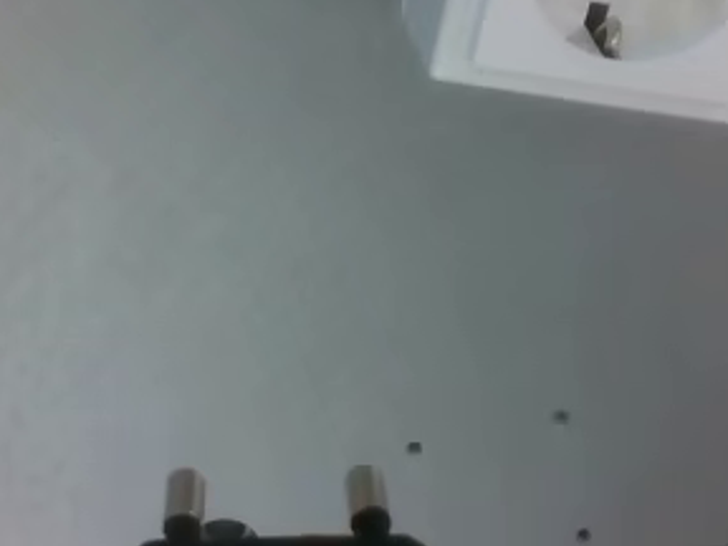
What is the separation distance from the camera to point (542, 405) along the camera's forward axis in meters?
0.375

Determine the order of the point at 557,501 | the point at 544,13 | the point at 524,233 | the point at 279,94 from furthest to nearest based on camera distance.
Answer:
the point at 557,501 → the point at 524,233 → the point at 279,94 → the point at 544,13

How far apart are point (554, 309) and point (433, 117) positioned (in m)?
0.058

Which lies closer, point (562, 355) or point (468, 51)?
point (468, 51)

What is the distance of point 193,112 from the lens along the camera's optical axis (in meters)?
0.330

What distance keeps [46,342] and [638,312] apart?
5.47 inches

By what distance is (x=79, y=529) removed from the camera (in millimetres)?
382

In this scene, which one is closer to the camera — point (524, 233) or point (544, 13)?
point (544, 13)

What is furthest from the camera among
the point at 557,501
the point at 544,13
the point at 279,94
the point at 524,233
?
the point at 557,501

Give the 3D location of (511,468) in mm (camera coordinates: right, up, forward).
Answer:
(37, -49, 383)

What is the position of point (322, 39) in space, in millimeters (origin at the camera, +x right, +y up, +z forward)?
(-9, 50, 325)

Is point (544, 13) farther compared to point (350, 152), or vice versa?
point (350, 152)

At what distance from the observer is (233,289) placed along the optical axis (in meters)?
0.352

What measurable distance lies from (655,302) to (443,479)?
0.068 metres

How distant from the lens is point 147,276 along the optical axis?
349mm

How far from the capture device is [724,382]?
37.6cm

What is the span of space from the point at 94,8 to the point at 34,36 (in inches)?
0.57

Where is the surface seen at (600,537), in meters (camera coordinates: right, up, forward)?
(0.060, -0.067, 0.396)

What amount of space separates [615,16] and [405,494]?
0.474 ft

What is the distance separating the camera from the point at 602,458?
1.259 ft

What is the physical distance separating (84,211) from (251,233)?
38 millimetres

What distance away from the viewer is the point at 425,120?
336 mm

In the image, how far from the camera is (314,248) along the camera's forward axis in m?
0.349
